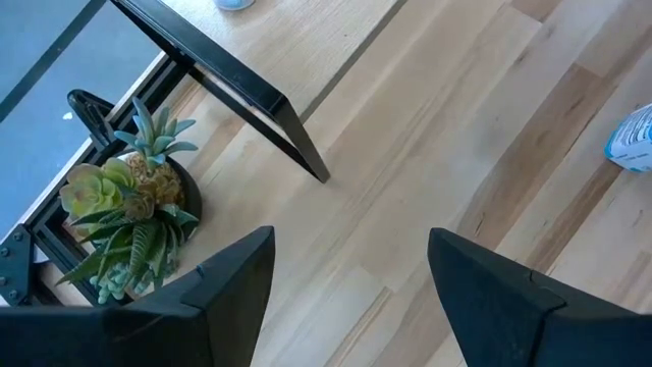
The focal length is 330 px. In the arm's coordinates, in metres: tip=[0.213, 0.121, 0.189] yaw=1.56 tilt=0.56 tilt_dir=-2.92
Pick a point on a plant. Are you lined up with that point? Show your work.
Plant: at (128, 208)
Where the gripper would land: (371, 249)
Gap right in the image ≈ -0.173 m
Gap up in the image ≈ 0.028 m
Image right, in the arm's axes = (cos(yaw), sin(yaw)) = (cos(1.56), sin(1.56)) = (0.011, 1.000)
Image up, in the arm's axes = (-sin(yaw), cos(yaw)) = (-1.000, 0.011)
Move = gap right × image right + gap up × image up = -0.173 × (0.011, 1.000) + 0.028 × (-1.000, 0.011) = (-0.030, -0.173) m
Target = tip + move = (0.213, 0.121) + (-0.030, -0.173) = (0.183, -0.052) m
Distance to move = √((-0.030)² + (-0.173)²) = 0.176 m
Lined up (within 0.02 m)? 0.176 ≥ 0.02, so no
